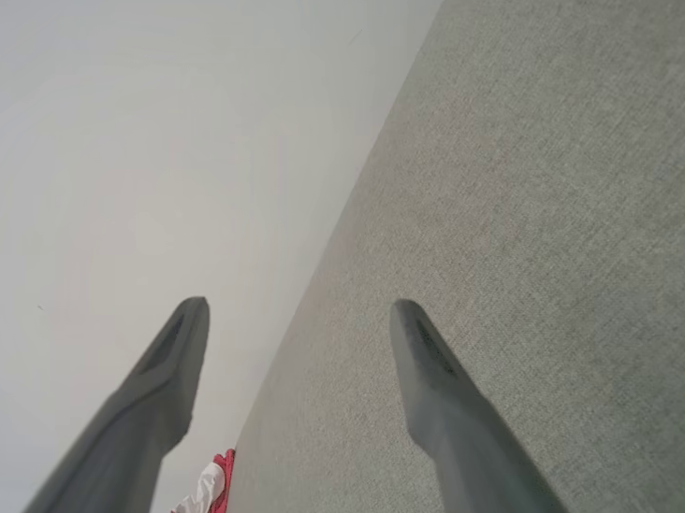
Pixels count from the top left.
Along the camera's viewing axis, the surface at column 75, row 86 is 0.490m out.
The distance between the lens and the surface at column 656, row 346 is 0.139m.
The surface at column 75, row 86 and the surface at column 394, row 214 sit about 0.421m from each other.
Looking at the surface at column 431, row 276 and the surface at column 394, row 214, the one further back is the surface at column 394, row 214.
Between the surface at column 453, row 284 and the surface at column 106, row 285, the more distant from the lens is the surface at column 106, row 285.
